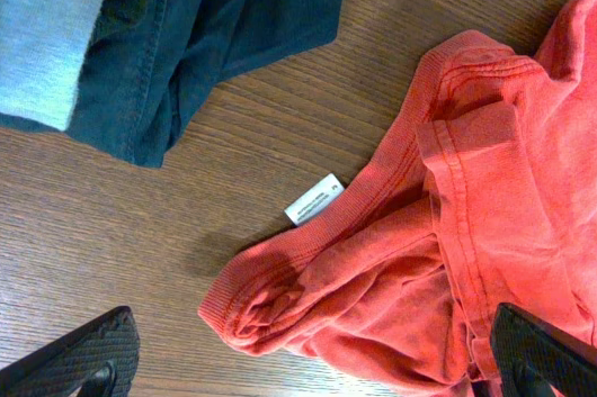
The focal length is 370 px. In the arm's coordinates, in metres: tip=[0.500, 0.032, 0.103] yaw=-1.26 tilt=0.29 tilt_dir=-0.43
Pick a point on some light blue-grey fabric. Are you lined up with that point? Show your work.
Light blue-grey fabric: at (21, 29)
Spot straight below the gripper: (277, 209)
Error right in the picture ≈ -0.074 m
Error up in the picture ≈ 0.074 m
Picture right, in the arm's axes = (cos(yaw), sin(yaw)) = (cos(-1.26), sin(-1.26)) = (0.306, -0.952)
Picture up, in the arm's axes = (-sin(yaw), cos(yaw)) = (0.952, 0.306)
Move = error right × picture right + error up × picture up = -0.074 × (0.306, -0.952) + 0.074 × (0.952, 0.306) = (0.048, 0.093) m
Goal = tip + move = (0.500, 0.032) + (0.048, 0.093) = (0.548, 0.125) m
Distance to move = √(0.048² + 0.093²) = 0.105 m
Lined up (within 0.02 m)? 0.105 ≥ 0.02, so no
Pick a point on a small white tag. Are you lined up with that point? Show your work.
Small white tag: at (328, 189)
Spot straight below the gripper: (277, 209)
Error right in the picture ≈ 0.027 m
Error up in the picture ≈ 0.010 m
Picture right, in the arm's axes = (cos(yaw), sin(yaw)) = (cos(-1.26), sin(-1.26)) = (0.306, -0.952)
Picture up, in the arm's axes = (-sin(yaw), cos(yaw)) = (0.952, 0.306)
Move = error right × picture right + error up × picture up = 0.027 × (0.306, -0.952) + 0.010 × (0.952, 0.306) = (0.018, -0.023) m
Goal = tip + move = (0.500, 0.032) + (0.018, -0.023) = (0.518, 0.009) m
Distance to move = √(0.018² + (-0.023)²) = 0.029 m
Lined up (within 0.02 m)? 0.029 ≥ 0.02, so no
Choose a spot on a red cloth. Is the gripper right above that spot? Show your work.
Red cloth: at (508, 204)
Spot straight below the gripper: (277, 209)
Error right in the picture ≈ 0.104 m
Error up in the picture ≈ 0.011 m
Picture right, in the arm's axes = (cos(yaw), sin(yaw)) = (cos(-1.26), sin(-1.26)) = (0.306, -0.952)
Picture up, in the arm's axes = (-sin(yaw), cos(yaw)) = (0.952, 0.306)
Move = error right × picture right + error up × picture up = 0.104 × (0.306, -0.952) + 0.011 × (0.952, 0.306) = (0.042, -0.096) m
Goal = tip + move = (0.500, 0.032) + (0.042, -0.096) = (0.542, -0.064) m
Distance to move = √(0.042² + (-0.096)²) = 0.105 m
Lined up (within 0.02 m)? 0.105 ≥ 0.02, so no
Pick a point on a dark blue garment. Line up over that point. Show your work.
Dark blue garment: at (205, 36)
Spot straight below the gripper: (277, 209)
Error right in the picture ≈ -0.030 m
Error up in the picture ≈ 0.081 m
Picture right, in the arm's axes = (cos(yaw), sin(yaw)) = (cos(-1.26), sin(-1.26)) = (0.306, -0.952)
Picture up, in the arm's axes = (-sin(yaw), cos(yaw)) = (0.952, 0.306)
Move = error right × picture right + error up × picture up = -0.030 × (0.306, -0.952) + 0.081 × (0.952, 0.306) = (0.068, 0.053) m
Goal = tip + move = (0.500, 0.032) + (0.068, 0.053) = (0.568, 0.085) m
Distance to move = √(0.068² + 0.053²) = 0.086 m
Lined up already (within 0.02 m)? 0.086 ≥ 0.02, so no
